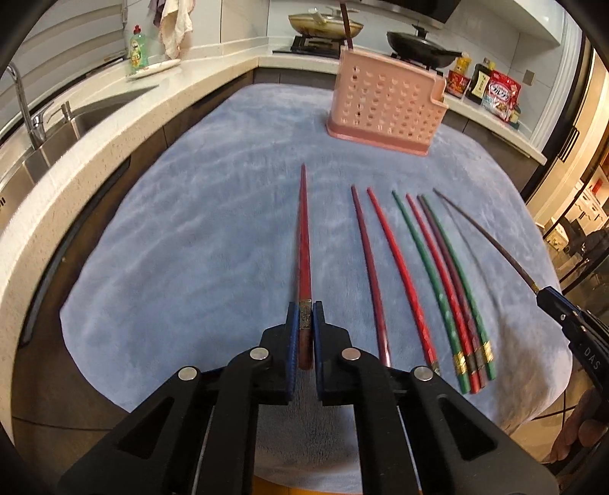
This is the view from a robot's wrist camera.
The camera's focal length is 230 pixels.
depth from camera for the spot at pixel column 193, row 236
(Unit: inches) 7.8 inches
Range to the spot at pixel column 342, row 81? (Unit: inches) 10.5 inches
Could you check if the spot at pixel column 397, row 158 is closer to the camera than 6.8 inches? Reply YES or NO. NO
How far does the spot at pixel column 269, row 219 sit from the spot at pixel column 369, row 188? (Unit: inches) 4.9 inches
Compared to the spot at pixel column 269, row 219, how much farther from the lens is the spot at pixel column 125, row 190? (Unit: inches) 1.5 inches
Find the difference in distance from the camera, the spot at pixel column 188, row 114 versus the spot at pixel column 369, row 188. (Unit: inches) 4.1 inches
Determine the distance from the spot at pixel column 188, row 114 to the spot at pixel column 342, row 81. (Unit: inches) 11.9 inches
How far apart are the spot at pixel column 193, row 236 and the spot at pixel column 125, row 190 in real space, point to point? (Unit: inches) 7.2 inches
